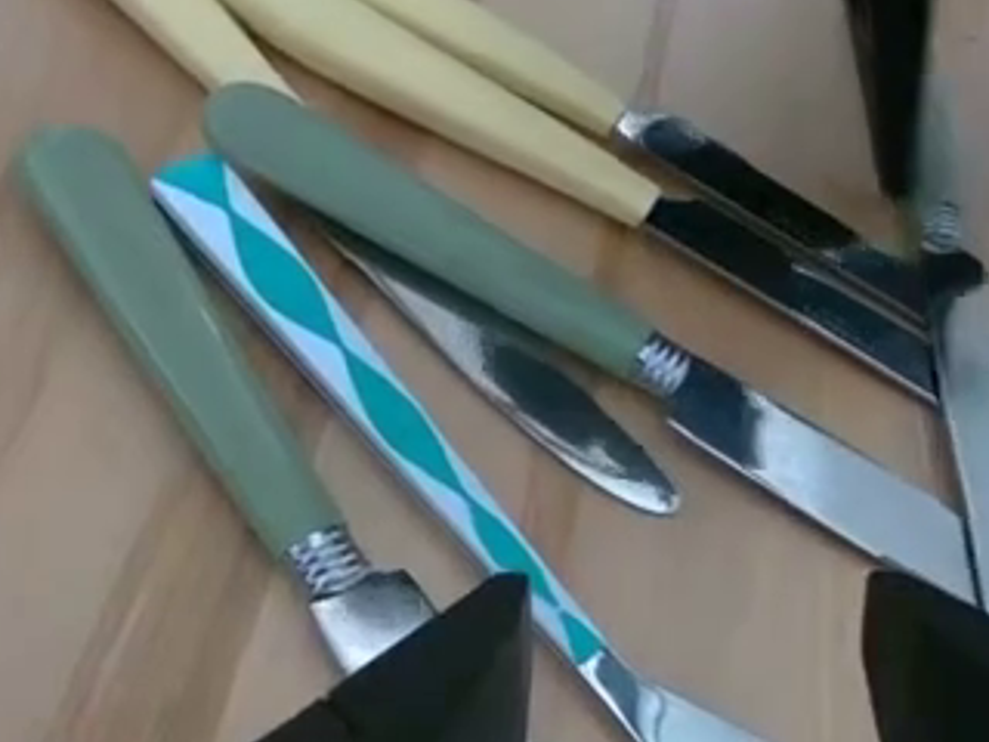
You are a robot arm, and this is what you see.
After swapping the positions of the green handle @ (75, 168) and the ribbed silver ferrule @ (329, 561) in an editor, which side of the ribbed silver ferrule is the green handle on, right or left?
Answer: Right.
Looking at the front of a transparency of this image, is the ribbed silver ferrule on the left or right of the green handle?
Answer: Right.
